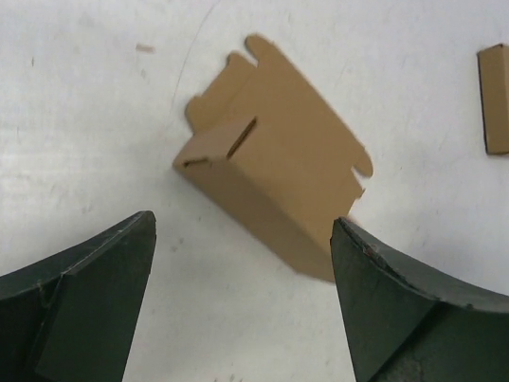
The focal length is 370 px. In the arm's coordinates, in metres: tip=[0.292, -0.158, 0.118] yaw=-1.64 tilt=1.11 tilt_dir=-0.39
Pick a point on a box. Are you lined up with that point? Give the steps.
Box: at (507, 81)
Spot straight below the gripper: (159, 224)
Offset right in the picture ~ 0.395 m
Offset up in the picture ~ 0.173 m
Picture right, in the arm's axes = (cos(yaw), sin(yaw)) = (cos(-1.64), sin(-1.64)) = (-0.069, -0.998)
Picture up, in the arm's axes = (-sin(yaw), cos(yaw)) = (0.998, -0.069)
Move = offset right * picture right + offset up * picture up = 0.395 * (-0.069, -0.998) + 0.173 * (0.998, -0.069) = (0.145, -0.406) m
New position = tip + move = (0.292, -0.158) + (0.145, -0.406) = (0.437, -0.564) m
Distance to move = sqrt(0.145**2 + (-0.406)**2) = 0.431 m
Lined up (within 0.02 m)? 0.431 >= 0.02, so no
